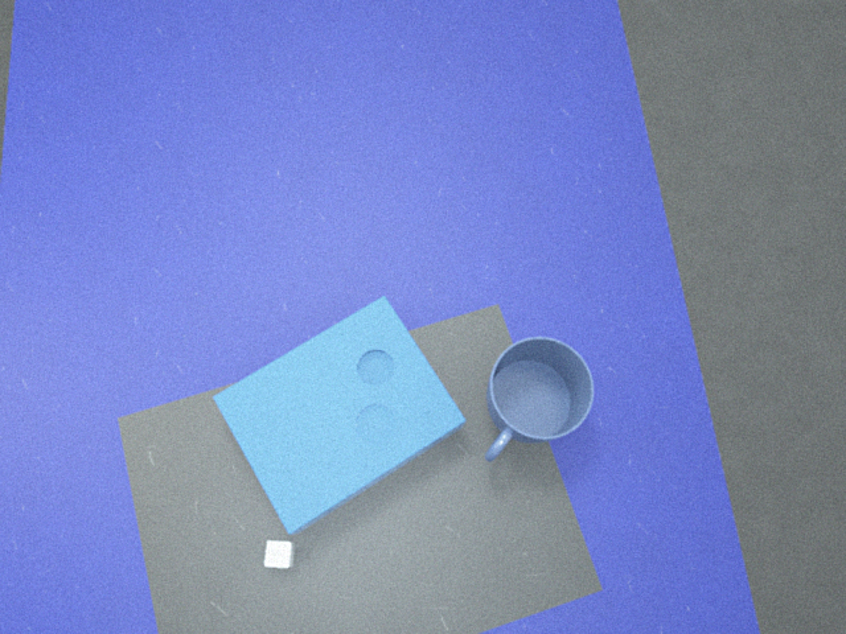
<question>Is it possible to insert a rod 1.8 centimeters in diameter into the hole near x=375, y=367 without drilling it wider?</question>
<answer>Yes.</answer>
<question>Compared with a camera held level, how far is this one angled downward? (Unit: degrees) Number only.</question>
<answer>73</answer>
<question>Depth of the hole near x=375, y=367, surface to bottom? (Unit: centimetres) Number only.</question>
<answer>0.6</answer>
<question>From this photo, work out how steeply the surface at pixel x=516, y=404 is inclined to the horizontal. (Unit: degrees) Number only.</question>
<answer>0</answer>
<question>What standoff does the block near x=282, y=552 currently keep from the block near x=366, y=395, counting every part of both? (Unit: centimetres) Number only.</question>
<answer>0.8</answer>
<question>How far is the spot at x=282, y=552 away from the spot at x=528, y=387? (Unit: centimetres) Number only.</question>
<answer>30.0</answer>
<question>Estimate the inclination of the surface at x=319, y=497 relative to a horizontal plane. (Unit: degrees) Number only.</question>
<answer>0</answer>
